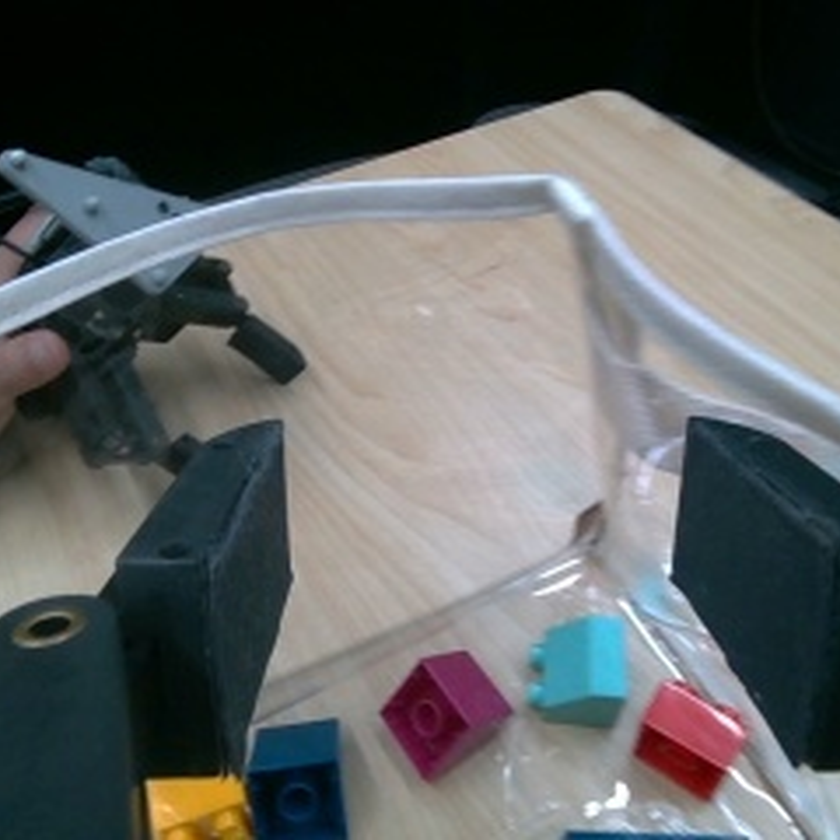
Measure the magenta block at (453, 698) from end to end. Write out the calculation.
True size: about 4.2 cm
Opposite edges: (400, 744), (486, 672)
Apparent size = sqrt((486 - 400)^2 + (744 - 672)^2) = 112 px
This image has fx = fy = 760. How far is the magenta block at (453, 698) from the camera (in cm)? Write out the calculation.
Depth = focal length * true size / apparent size = 760 * 4.2 / 112 = 28.5 cm
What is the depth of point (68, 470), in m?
0.383
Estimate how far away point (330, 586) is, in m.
0.338
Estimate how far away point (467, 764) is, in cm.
28.6
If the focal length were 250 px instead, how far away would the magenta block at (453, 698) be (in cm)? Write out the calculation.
Depth = focal length * true size / apparent size = 250 * 4.2 / 112 = 9.4 cm
